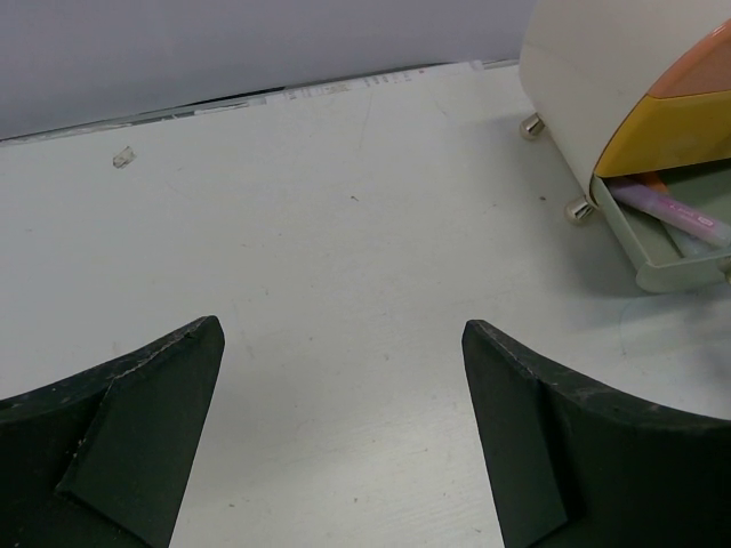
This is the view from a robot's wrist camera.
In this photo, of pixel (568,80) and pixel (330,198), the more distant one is pixel (330,198).
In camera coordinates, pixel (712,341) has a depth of 411 mm.
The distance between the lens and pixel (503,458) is 109 mm.
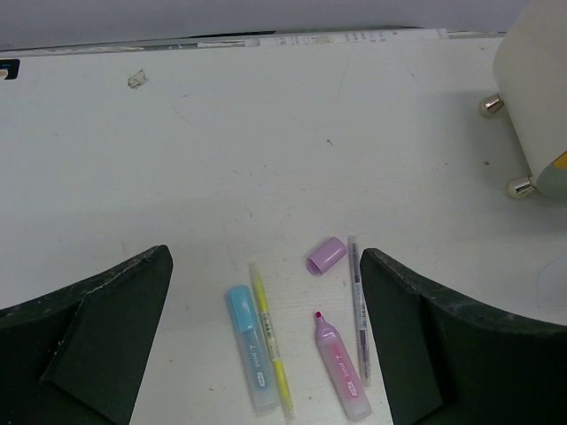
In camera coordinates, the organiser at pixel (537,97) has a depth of 352 mm.
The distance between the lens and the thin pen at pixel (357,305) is 365 mm.
